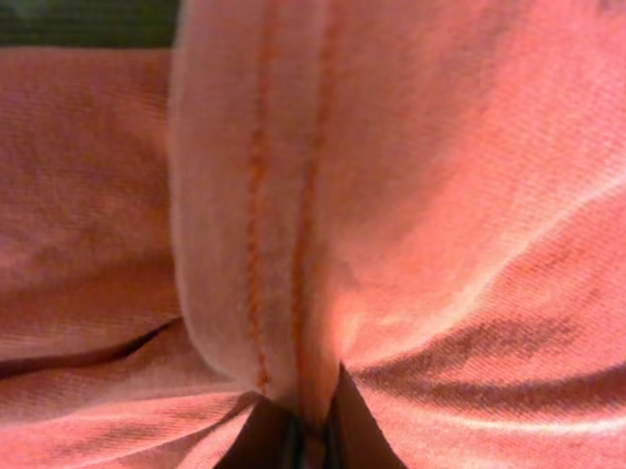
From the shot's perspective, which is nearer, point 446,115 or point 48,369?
point 446,115

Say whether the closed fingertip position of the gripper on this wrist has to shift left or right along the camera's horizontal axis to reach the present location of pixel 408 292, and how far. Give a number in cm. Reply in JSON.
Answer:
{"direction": "right", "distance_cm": 2.0}

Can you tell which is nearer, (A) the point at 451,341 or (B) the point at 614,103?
(B) the point at 614,103

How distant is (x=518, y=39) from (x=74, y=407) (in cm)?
11.3

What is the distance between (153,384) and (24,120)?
59mm

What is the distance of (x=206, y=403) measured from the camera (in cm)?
10.1

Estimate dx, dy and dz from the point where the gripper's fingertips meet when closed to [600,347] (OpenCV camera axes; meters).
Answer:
(0.067, -0.008, 0.002)

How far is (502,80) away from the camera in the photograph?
68mm

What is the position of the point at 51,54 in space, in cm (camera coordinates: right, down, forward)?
(-4.5, -3.1, 7.2)

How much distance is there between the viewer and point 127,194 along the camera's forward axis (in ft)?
0.261

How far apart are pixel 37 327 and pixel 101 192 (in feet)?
0.107

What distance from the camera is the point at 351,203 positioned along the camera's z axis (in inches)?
3.06

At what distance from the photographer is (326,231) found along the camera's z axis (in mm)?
80

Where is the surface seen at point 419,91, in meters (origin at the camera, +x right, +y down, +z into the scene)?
(0.018, -0.024, 0.070)

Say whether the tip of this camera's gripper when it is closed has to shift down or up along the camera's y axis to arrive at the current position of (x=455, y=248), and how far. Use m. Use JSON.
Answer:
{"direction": "up", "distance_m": 0.032}

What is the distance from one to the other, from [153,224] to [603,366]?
107 millimetres

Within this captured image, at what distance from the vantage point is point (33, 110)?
71 mm

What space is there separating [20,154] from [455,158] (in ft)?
0.251

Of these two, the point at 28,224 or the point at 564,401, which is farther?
the point at 564,401

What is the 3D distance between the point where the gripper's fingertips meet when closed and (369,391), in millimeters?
16

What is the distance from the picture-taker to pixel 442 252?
0.081 metres

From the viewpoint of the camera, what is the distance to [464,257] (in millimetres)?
82

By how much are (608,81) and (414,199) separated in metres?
0.037

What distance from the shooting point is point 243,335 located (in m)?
0.087

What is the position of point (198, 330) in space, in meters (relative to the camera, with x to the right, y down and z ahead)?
(-0.024, 0.020, 0.089)
